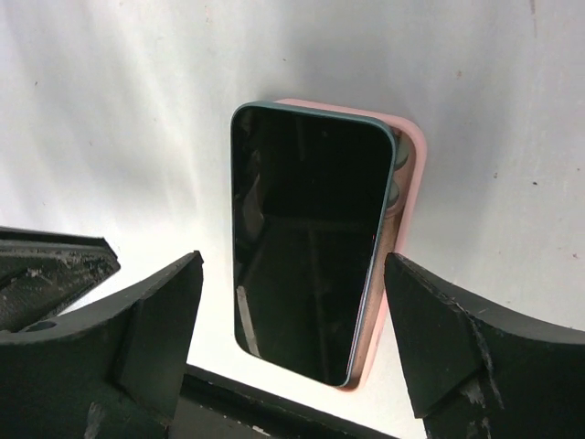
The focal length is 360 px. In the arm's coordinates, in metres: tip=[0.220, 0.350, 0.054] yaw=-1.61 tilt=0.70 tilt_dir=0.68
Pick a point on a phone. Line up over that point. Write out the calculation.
Phone: at (313, 191)
Where the gripper would land: (314, 244)
Gap right in the image: about 0.001 m
Gap up in the image: about 0.026 m
Image right, in the arm's axes = (cos(yaw), sin(yaw)) = (cos(-1.61), sin(-1.61)) = (-0.039, -0.999)
Image up, in the arm's axes = (-sin(yaw), cos(yaw)) = (0.999, -0.039)
Move = gap right * image right + gap up * image up = 0.001 * (-0.039, -0.999) + 0.026 * (0.999, -0.039) = (0.026, -0.002) m
Goal = tip + move = (0.220, 0.350) + (0.026, -0.002) = (0.246, 0.348) m
Distance to move = sqrt(0.026^2 + (-0.002)^2) = 0.026 m
Lined up already (within 0.02 m)? 0.026 >= 0.02, so no
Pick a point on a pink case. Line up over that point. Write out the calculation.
Pink case: at (409, 176)
Where the gripper would land: (314, 244)
Gap right in the image: about 0.037 m
Gap up in the image: about 0.033 m
Image right, in the arm's axes = (cos(yaw), sin(yaw)) = (cos(-1.61), sin(-1.61)) = (-0.039, -0.999)
Image up, in the arm's axes = (-sin(yaw), cos(yaw)) = (0.999, -0.039)
Move = gap right * image right + gap up * image up = 0.037 * (-0.039, -0.999) + 0.033 * (0.999, -0.039) = (0.032, -0.038) m
Goal = tip + move = (0.220, 0.350) + (0.032, -0.038) = (0.252, 0.312) m
Distance to move = sqrt(0.032^2 + (-0.038)^2) = 0.050 m
Lined up already (within 0.02 m)? 0.050 >= 0.02, so no
